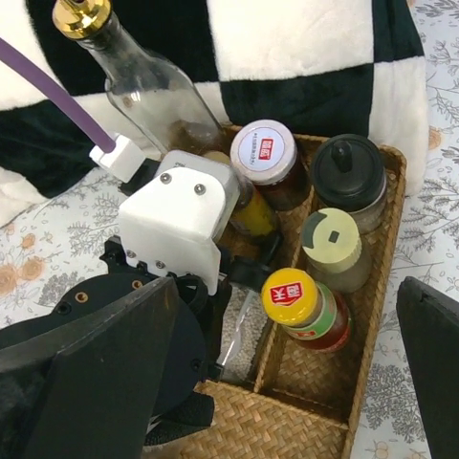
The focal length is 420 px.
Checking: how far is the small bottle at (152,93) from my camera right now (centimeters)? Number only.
29.6
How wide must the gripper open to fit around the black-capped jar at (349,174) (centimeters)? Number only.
7.5
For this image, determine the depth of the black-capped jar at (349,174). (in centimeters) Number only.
33.9
